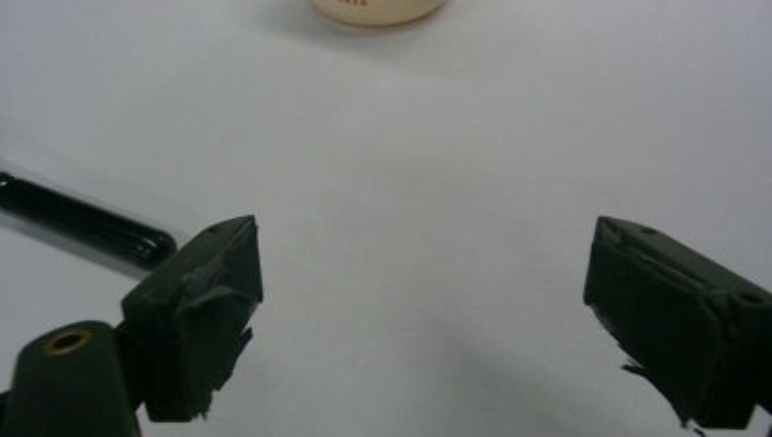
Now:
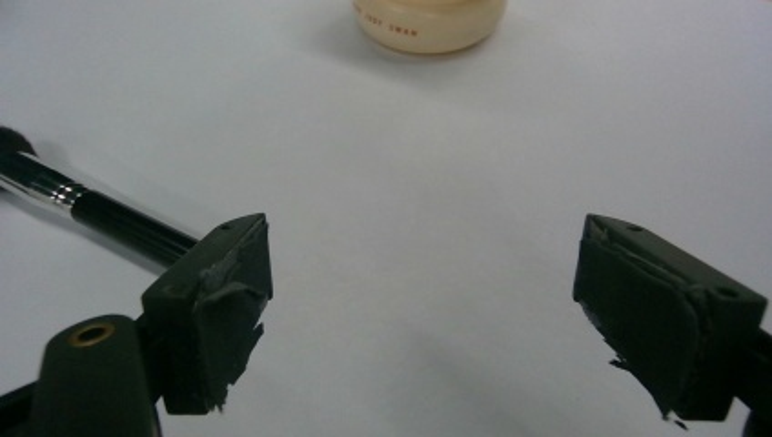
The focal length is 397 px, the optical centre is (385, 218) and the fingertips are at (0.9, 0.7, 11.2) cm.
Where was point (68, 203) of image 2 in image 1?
out of view
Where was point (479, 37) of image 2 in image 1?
[432, 6]
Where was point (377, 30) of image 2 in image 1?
[326, 2]
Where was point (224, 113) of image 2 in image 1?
[172, 97]
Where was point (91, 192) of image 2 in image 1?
[20, 181]
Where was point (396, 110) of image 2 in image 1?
[350, 83]
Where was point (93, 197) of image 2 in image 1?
[21, 185]
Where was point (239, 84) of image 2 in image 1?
[186, 66]
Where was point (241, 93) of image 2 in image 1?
[188, 76]
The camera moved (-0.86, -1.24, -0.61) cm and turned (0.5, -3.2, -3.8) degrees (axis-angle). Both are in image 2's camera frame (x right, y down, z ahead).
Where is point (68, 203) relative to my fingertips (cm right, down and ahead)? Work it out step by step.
Same point in image 1: out of view, so can't triangulate
Depth ≈ 17.5 cm
Right of the camera = (x - centre x) × depth / focal length = (68 - 385) × 17.5 / 397 = -14.0 cm
Down from the camera = (y - centre y) × depth / focal length = (203 - 218) × 17.5 / 397 = -0.7 cm
Offset = (right, down, depth) - fingertips = (-14.0, -0.7, 17.5) - (0.9, 0.7, 11.2) = (-14.9, -1.4, 6.3) cm
Between the fingers? no
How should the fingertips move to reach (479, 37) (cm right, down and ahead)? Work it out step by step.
Same point in image 1: (432, 6)
Lens distortion: small
Without the rotation = (432, 6) rotated by (-0.5, 3.2, 3.8) degrees = (468, 13)
Disparity in y = 13 - 37 = -24 px
Pixels from centre = 13 - 218 = -205 px
Depth = (focal length × move down - pixels from centre × move ahead) / disparity = (397 × (-1.24) - (-205) × (-0.61)) / (-24) = (-492.28 - 125.05) / (-24) = -617.33 / (-24) = 25.7 cm
Right of the camera = (x - centre x) × depth / focal length = (479 - 385) × 25.7 / 397 = 6.1 cm
Down from the camera = (y - centre y) × depth / focal length = (37 - 218) × 25.7 / 397 = -11.7 cm
Offset = (right, down, depth) - fingertips = (6.1, -11.7, 25.7) - (0.9, 0.7, 11.2) = (5.2, -12.4, 14.5) cm
Between the fingers? no
